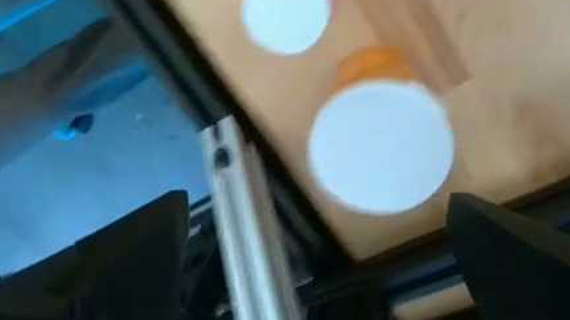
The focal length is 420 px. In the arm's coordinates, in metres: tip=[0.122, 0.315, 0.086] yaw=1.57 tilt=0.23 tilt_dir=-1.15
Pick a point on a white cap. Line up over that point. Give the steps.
White cap: at (382, 139)
Where the gripper would land: (337, 150)
Error right in the picture ≈ 0.014 m
Error up in the picture ≈ 0.004 m
Picture right, in the arm's axes = (cos(yaw), sin(yaw)) = (cos(1.57), sin(1.57)) = (0.001, 1.000)
Picture up, in the arm's axes = (-sin(yaw), cos(yaw)) = (-1.000, 0.001)
Move = error right · picture right + error up · picture up = 0.014 · (0.001, 1.000) + 0.004 · (-1.000, 0.001) = (-0.004, 0.014) m
Target = tip + move = (0.122, 0.315) + (-0.004, 0.014) = (0.118, 0.329) m
Length of the move = √((-0.004)² + 0.014²) = 0.015 m
Lined up already (within 0.02 m)? 0.015 < 0.02, so yes
